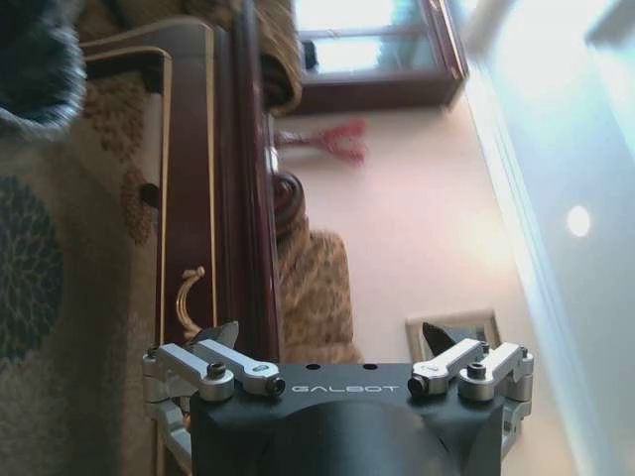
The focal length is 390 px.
### Estimate depth: the spot at pixel column 550, row 358. A rough figure will do. Answer in a sentence.
The depth of the spot at pixel column 550, row 358 is 2.7 m.

### Measure how far the spot at pixel column 160, row 49 and the spot at pixel column 550, row 358 are from each other. A rough figure will do. Answer in a sentence.
As the crow flies, the spot at pixel column 160, row 49 to the spot at pixel column 550, row 358 is 3.0 m.

### If I'm looking through this camera, how far away is the spot at pixel column 76, row 171? A rough figure will do. Answer in a sentence.
The depth of the spot at pixel column 76, row 171 is 1.0 m.

### What distance is the spot at pixel column 438, row 34 from the camera at? A rough figure will do. Answer in a sentence.
The camera is separated from the spot at pixel column 438, row 34 by 3.1 m.

### What's the length of the vector from the spot at pixel column 438, row 34 to the spot at pixel column 594, row 116? A rough figure will do. Answer in a sentence.
The spot at pixel column 438, row 34 and the spot at pixel column 594, row 116 are 1.4 m apart.

### How far away from the viewer does the spot at pixel column 97, row 238 sit? A rough figure will do. Answer in a sentence.
From where the picture was taken, the spot at pixel column 97, row 238 is about 1.1 m away.

